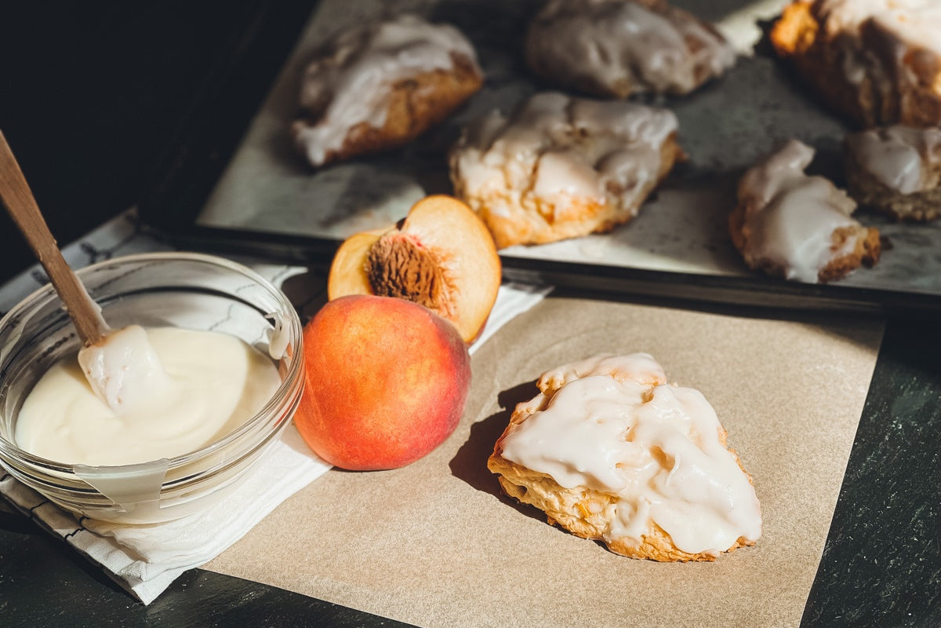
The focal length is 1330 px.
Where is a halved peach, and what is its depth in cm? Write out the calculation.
Location: (426, 263)
Endpoints: (336, 255), (499, 270)
Span in pixels = sqrt((499 - 336)^2 + (270 - 255)^2) = 164 px
True span: about 7.3 cm
Depth = focal length * true span / span in pixels = 1330 * 7.3 / 164 = 59.2 cm
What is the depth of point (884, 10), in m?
0.706
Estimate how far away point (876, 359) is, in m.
0.581
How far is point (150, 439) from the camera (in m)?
0.516
